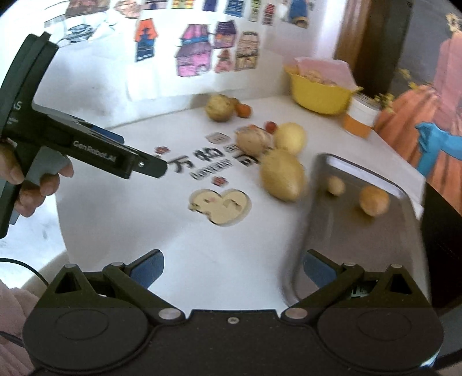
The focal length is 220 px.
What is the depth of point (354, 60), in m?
0.49
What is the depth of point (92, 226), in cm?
20.5
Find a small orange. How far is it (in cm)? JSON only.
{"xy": [244, 110], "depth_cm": 42.6}
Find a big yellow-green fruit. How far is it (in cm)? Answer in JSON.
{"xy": [289, 135], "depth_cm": 32.1}
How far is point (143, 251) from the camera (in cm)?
19.8
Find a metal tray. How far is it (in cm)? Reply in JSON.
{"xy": [335, 227], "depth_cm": 25.4}
